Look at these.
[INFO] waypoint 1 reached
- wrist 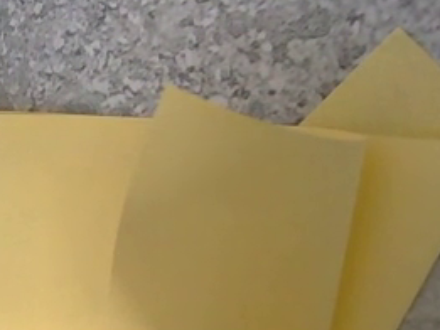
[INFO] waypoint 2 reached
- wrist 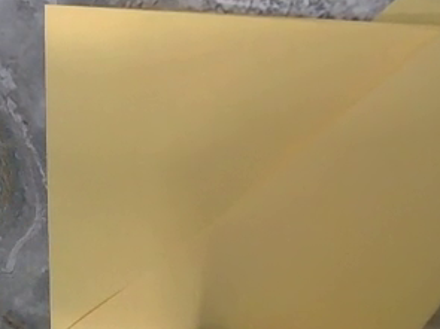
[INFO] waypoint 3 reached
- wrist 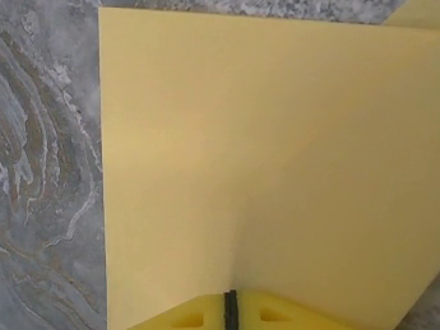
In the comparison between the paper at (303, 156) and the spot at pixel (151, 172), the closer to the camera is the paper at (303, 156).
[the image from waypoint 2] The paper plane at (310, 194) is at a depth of 8.0cm.
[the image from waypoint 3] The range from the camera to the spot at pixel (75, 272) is 12.8cm.
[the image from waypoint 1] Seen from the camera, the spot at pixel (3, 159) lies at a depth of 10.0cm.
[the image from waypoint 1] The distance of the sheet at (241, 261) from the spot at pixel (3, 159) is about 4.2cm.
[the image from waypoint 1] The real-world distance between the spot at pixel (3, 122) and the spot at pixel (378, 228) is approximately 5.7cm.
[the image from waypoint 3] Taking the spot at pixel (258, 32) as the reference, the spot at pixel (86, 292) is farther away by 4.7cm.
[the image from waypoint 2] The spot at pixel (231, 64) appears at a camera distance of 8.4cm.
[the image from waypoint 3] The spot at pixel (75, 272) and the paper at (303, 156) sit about 7.4cm from each other.
